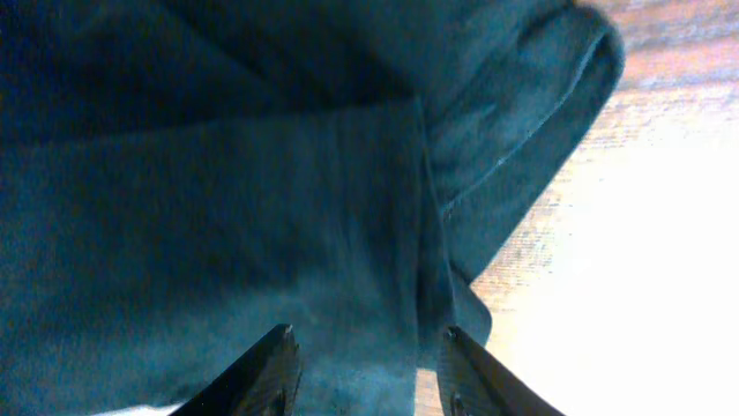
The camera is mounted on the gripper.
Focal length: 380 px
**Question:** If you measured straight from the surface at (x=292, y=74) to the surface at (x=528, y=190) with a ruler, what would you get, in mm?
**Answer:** 85

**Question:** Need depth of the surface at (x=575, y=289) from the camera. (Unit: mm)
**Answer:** 121

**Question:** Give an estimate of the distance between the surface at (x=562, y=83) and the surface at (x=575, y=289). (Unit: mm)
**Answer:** 65

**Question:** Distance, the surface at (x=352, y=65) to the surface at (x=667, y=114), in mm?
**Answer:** 90

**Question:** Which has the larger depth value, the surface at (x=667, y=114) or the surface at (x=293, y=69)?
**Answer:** surface at (x=293, y=69)

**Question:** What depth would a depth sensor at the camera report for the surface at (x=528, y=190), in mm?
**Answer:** 116

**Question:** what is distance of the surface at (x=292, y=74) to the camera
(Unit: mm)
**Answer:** 126

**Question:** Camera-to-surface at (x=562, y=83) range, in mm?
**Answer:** 104

